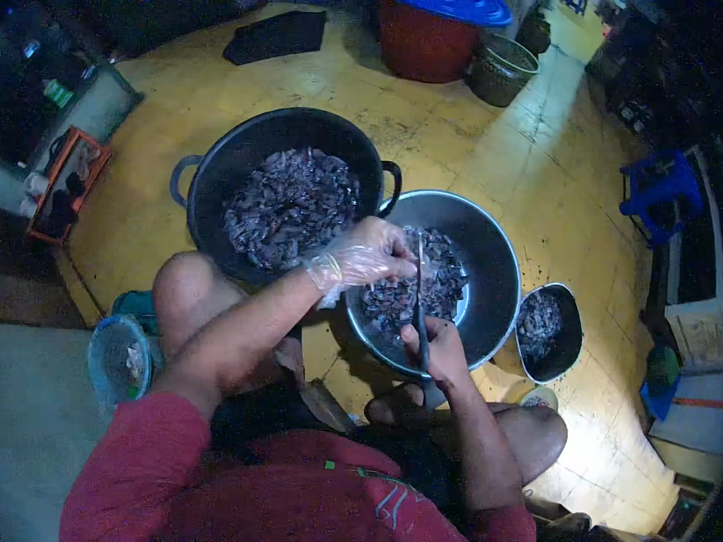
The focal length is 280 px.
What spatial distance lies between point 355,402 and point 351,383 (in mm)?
56

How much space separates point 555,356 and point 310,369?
76.2 centimetres

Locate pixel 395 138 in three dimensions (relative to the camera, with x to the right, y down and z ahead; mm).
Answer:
(126, -459, 886)

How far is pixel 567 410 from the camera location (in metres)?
0.71

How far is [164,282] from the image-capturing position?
0.33 meters

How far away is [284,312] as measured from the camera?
12.26 inches

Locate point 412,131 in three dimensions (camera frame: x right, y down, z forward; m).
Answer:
(0.189, -0.497, 0.892)

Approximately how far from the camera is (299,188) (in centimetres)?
65.1

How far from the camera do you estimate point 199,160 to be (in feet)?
1.69

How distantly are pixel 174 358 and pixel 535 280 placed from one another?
970 millimetres

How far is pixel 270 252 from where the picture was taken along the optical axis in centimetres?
57.9

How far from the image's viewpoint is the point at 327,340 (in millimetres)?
751

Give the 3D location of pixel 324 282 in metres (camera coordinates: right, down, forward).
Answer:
(-0.042, 0.014, 0.314)

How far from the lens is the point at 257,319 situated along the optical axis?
295 millimetres

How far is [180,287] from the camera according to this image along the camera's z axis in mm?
319

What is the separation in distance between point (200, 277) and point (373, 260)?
0.23 metres
